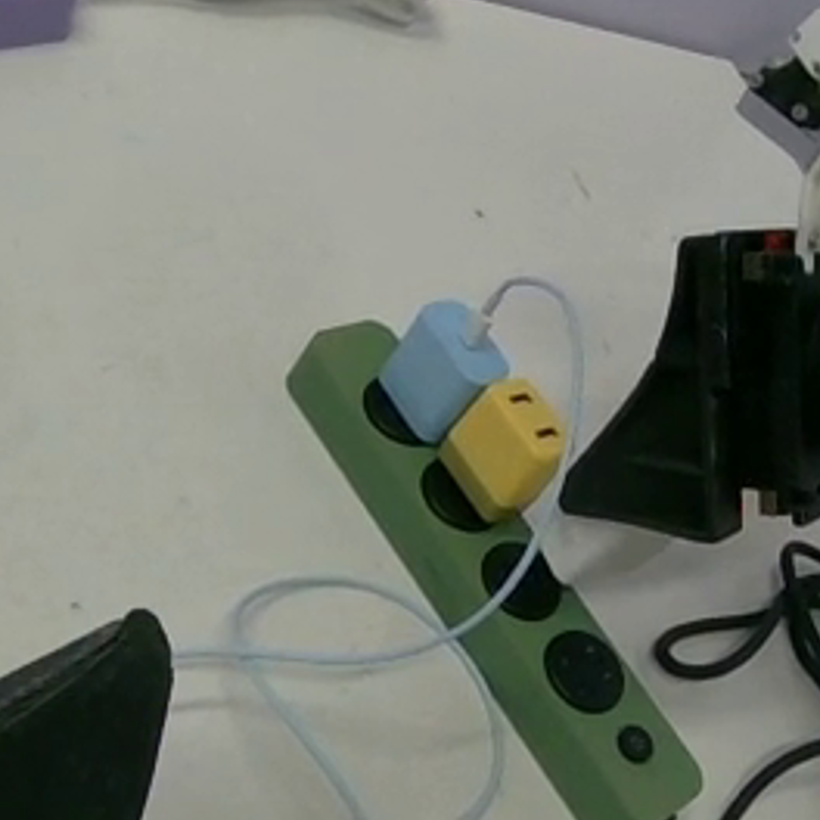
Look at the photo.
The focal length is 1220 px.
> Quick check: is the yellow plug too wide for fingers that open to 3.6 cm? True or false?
true
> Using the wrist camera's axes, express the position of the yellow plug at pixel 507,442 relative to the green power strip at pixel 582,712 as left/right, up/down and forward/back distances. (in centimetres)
left: 2.9 cm, up: 10.6 cm, back: 0.0 cm
